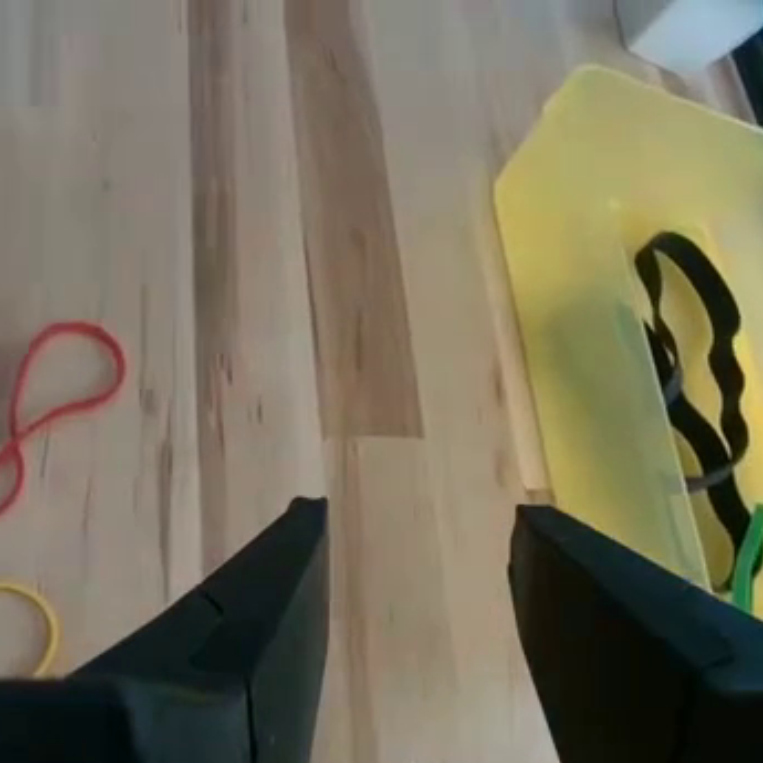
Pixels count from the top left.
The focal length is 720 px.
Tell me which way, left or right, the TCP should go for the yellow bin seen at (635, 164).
Right.
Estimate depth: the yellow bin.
35.4 cm.
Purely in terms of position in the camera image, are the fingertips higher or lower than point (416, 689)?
Higher.
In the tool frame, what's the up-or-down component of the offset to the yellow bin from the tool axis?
Up: 4.0 cm.
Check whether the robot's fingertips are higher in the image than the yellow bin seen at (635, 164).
No.
